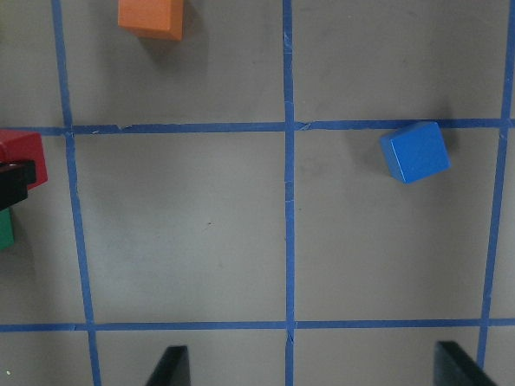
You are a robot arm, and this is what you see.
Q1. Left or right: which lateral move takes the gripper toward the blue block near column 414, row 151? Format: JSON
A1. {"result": "right"}

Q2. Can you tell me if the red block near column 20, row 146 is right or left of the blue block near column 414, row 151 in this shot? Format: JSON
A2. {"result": "left"}

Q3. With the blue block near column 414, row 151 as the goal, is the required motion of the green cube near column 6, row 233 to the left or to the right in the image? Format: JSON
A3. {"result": "right"}

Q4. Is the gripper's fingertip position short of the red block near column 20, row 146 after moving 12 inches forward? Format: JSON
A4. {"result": false}

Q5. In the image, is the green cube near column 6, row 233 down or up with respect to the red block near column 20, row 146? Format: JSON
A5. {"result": "down"}

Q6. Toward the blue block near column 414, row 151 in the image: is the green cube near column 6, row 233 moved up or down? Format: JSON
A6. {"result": "up"}

